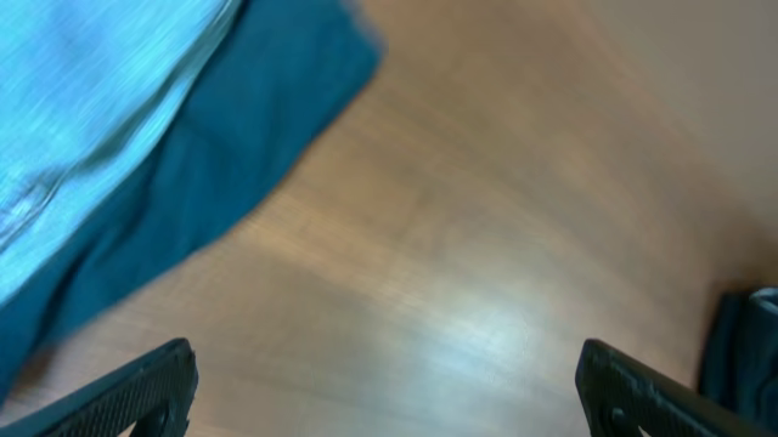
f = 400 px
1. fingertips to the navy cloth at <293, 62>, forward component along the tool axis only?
0.206 m from the fingertips.
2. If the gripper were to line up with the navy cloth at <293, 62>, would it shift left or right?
Easy: left.
